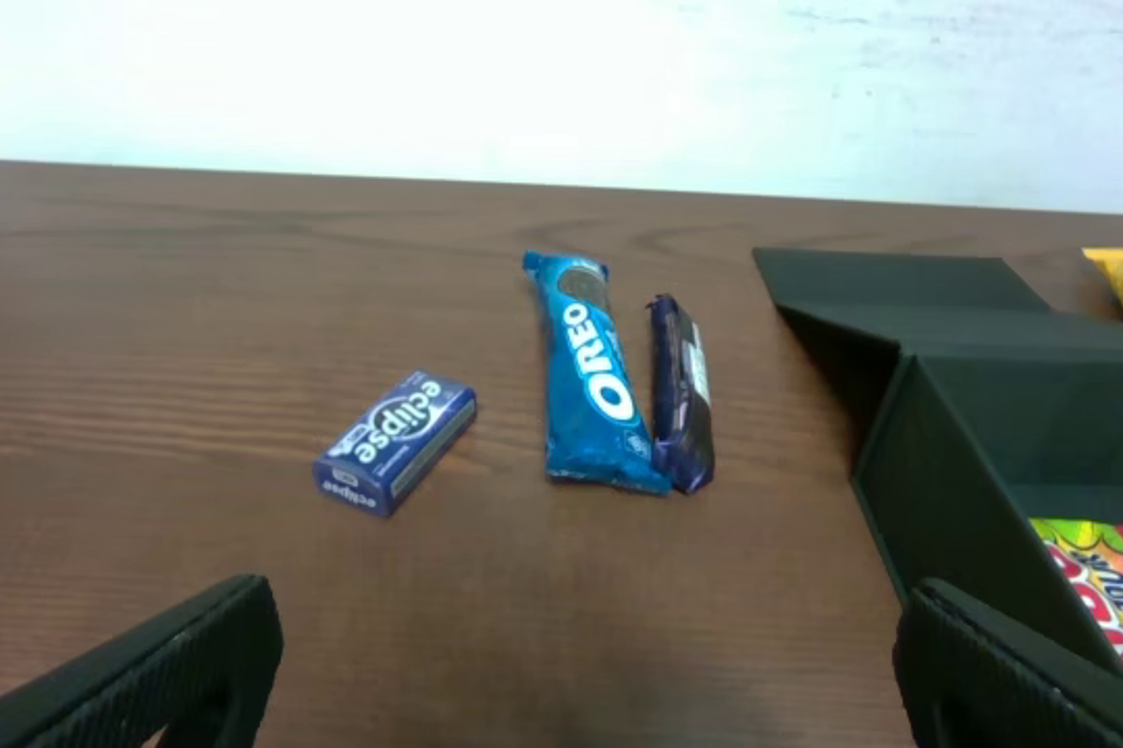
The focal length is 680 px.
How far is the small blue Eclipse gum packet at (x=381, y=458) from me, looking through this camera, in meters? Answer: Roughly 0.297 meters.
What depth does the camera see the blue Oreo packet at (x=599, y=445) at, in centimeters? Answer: Roughly 30.0 centimeters.
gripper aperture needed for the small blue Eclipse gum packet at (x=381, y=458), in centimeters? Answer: Roughly 4.1 centimeters.
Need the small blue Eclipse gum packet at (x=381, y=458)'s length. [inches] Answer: Roughly 3.1 inches.
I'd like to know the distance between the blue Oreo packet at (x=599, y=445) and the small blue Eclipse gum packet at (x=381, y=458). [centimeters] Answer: Roughly 9.6 centimeters.
